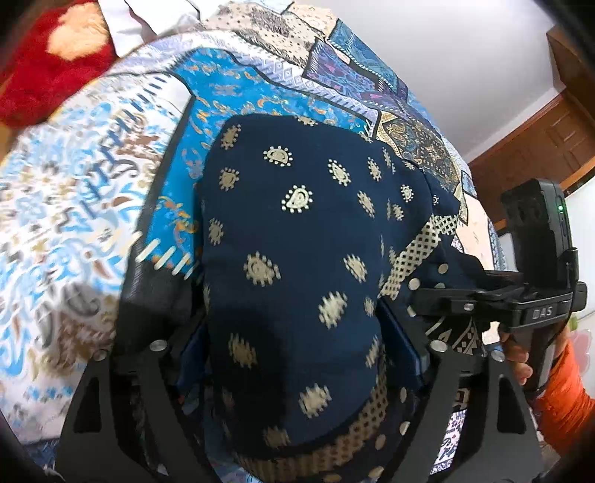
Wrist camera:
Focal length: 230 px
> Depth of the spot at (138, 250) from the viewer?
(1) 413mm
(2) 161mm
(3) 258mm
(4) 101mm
(4) 101mm
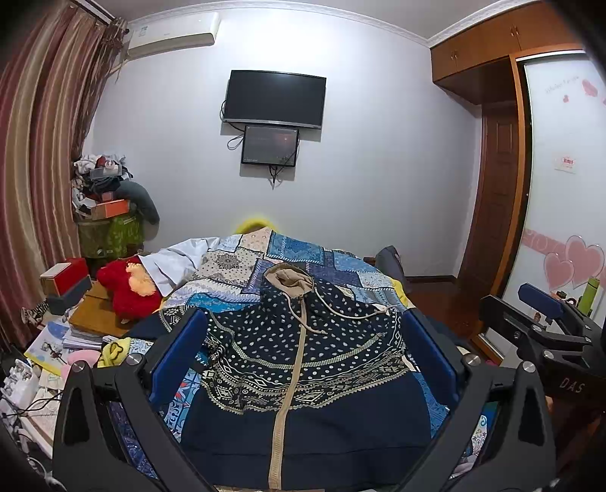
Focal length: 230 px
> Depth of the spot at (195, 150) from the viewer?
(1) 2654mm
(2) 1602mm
(2) 1602mm
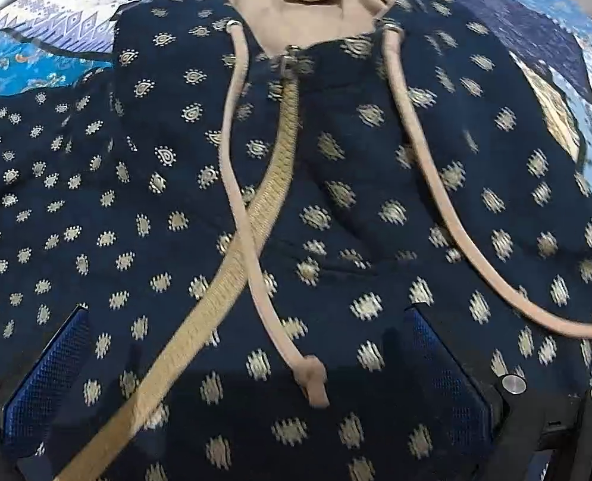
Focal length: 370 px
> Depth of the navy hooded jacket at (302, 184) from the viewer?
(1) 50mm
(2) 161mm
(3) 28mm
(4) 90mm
(2) 161mm
